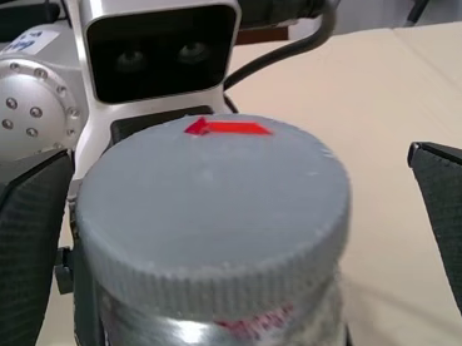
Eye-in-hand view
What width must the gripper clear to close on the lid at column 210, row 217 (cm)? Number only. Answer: 4.2
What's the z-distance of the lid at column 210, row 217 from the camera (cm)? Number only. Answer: 7.5
